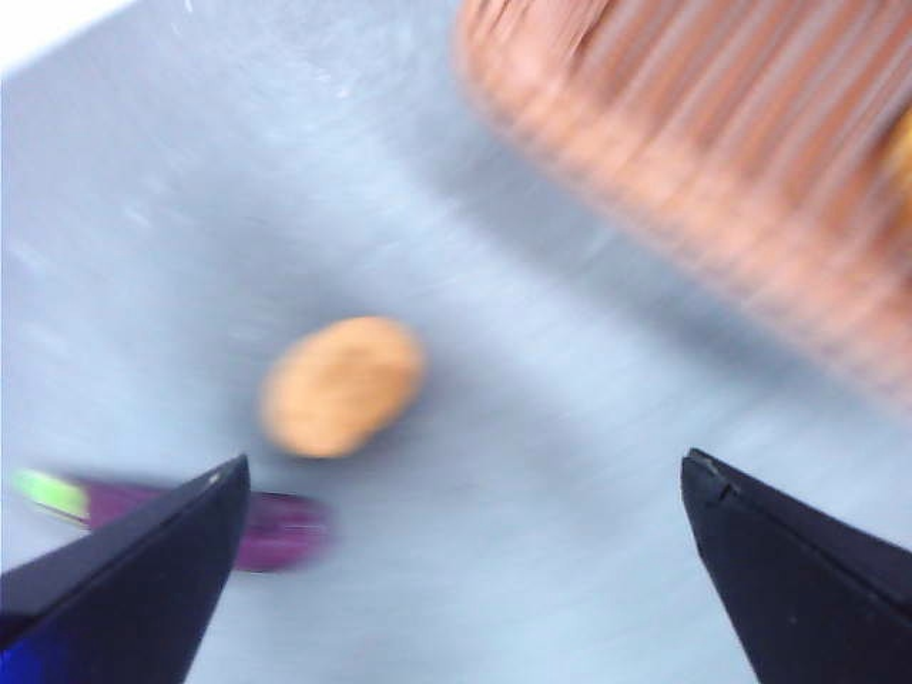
Centering the claw on the eggplant at 277,530 means moving it 3.8 in left and 5.3 in down.
The potato at 344,385 sits 8.9 in from the gripper's fingertips.
In the pointing direction, the distance still to close between the jaws and the eggplant at 277,530 is 6.5 in.
